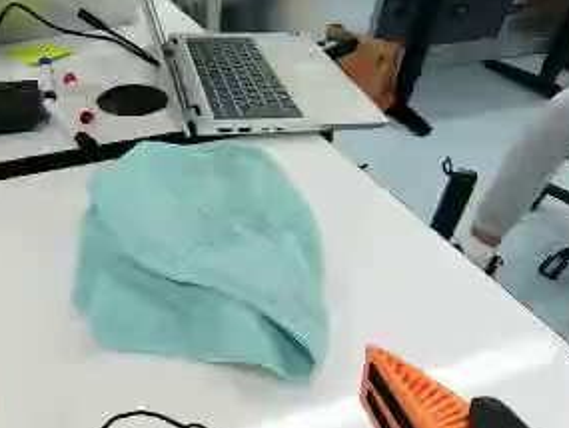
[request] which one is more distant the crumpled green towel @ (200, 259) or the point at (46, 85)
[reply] point at (46, 85)
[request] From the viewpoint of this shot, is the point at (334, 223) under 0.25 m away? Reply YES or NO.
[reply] NO
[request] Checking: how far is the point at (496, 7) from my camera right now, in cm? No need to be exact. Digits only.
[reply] 293
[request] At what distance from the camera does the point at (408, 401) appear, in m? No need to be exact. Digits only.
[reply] 0.16
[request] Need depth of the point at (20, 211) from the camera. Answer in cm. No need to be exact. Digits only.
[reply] 40
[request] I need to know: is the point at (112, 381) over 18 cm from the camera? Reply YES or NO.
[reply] YES
